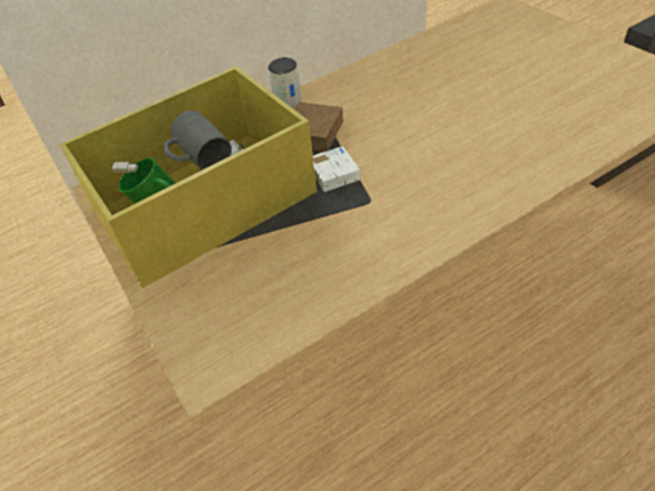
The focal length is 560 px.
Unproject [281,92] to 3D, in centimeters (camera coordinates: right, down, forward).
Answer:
(-10.2, -33.9, 122.7)

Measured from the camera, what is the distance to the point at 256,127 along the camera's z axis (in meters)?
1.180

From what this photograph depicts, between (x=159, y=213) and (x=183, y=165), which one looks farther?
(x=183, y=165)

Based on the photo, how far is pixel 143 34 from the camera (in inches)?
54.84

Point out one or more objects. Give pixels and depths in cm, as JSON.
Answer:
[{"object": "box", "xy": [335, 169], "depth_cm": 110.6}, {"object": "mug", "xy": [193, 137], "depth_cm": 100.4}, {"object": "can", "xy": [285, 80], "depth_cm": 120.5}]

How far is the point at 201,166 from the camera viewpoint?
1037 millimetres

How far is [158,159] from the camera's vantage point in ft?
3.728

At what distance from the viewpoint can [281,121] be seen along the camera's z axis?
1.056 metres

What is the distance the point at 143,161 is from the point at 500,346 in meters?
1.223

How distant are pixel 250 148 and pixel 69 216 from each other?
64.86 inches

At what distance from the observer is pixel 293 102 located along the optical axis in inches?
49.26

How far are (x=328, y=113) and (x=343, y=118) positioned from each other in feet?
0.202

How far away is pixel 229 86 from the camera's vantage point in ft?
3.732

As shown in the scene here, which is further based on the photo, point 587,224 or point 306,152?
point 587,224

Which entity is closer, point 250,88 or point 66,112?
point 250,88

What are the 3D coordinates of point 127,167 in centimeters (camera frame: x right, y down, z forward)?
(-36.8, -14.3, 100.7)

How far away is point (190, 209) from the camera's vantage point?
0.934m

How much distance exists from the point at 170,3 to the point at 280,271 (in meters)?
0.840
